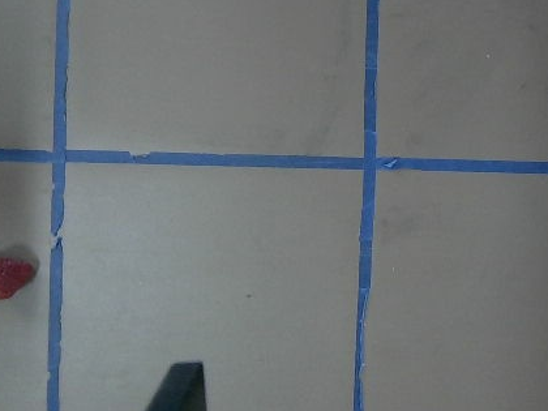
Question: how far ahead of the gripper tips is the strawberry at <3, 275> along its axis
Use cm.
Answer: approximately 28.0 centimeters

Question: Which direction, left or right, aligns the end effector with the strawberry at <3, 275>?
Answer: left

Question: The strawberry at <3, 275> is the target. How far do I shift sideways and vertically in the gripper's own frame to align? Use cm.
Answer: left 26.5 centimeters, then down 6.2 centimeters

